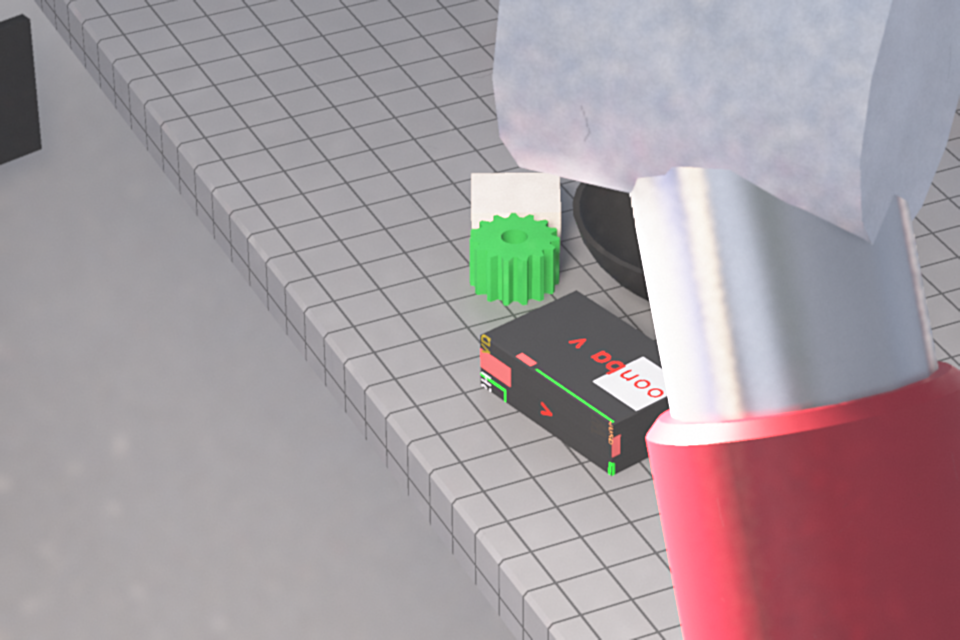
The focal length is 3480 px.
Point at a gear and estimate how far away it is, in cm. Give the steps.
Location: (514, 259)
Edges: (469, 259), (559, 259)
Size in the image = 559 - 469 = 90 px
Real size ≈ 4.0 cm
Depth = focal length * real size / size in the image = 3480 * 4.0 / 90 = 154.7 cm
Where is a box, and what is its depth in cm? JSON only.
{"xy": [579, 378], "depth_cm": 145.2}
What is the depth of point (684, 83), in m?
0.641
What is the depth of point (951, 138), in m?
1.665
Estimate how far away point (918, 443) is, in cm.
65.0
